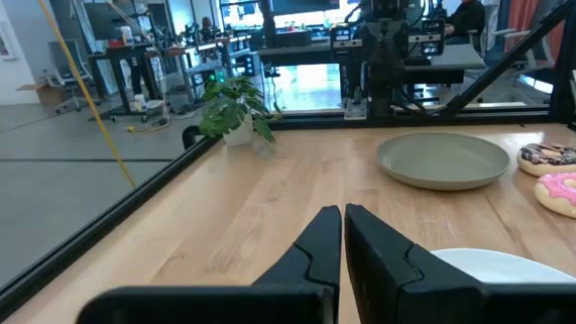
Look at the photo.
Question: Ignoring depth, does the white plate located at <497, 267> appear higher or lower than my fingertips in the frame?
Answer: lower

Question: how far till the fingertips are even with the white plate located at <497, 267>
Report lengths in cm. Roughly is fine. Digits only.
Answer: 15

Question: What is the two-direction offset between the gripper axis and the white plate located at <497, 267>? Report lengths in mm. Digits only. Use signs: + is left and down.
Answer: [-166, 145]

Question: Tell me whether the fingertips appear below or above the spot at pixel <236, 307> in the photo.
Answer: above

